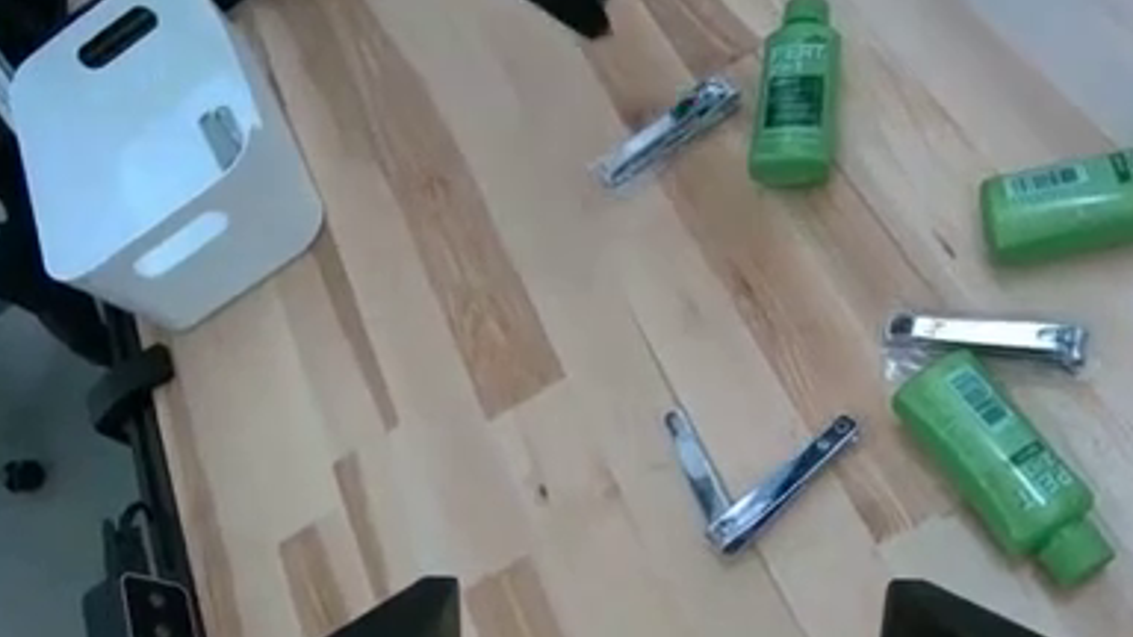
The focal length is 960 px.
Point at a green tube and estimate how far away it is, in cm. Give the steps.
Position in the image: (1025, 491)
Opposite edges: (919, 374), (1094, 573)
Span in pixels = sqrt((1094 - 919)**2 + (573 - 374)**2) = 265 px
Physical span ~ 9.9 cm
Distance from the camera = focal length * physical span / span in pixels = 960 * 9.9 / 265 = 35.9 cm
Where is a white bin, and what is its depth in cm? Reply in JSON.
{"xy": [178, 210], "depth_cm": 50.0}
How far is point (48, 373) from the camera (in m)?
1.85
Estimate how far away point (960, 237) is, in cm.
42.9
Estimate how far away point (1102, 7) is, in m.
0.44
